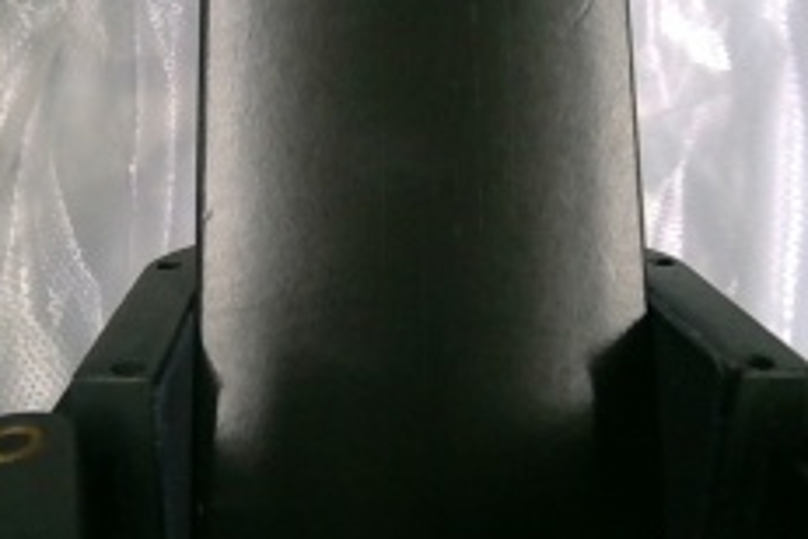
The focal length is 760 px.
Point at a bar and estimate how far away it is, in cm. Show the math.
Location: (410, 89)
Edges: (204, 245), (641, 245)
Size in the image = 641 - 204 = 437 px
Physical size ≈ 4.8 cm
Depth = focal length * physical size / size in the image = 760 * 4.8 / 437 = 8.3 cm
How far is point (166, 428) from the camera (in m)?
0.071
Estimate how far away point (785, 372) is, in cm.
6.7
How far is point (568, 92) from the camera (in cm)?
8.6
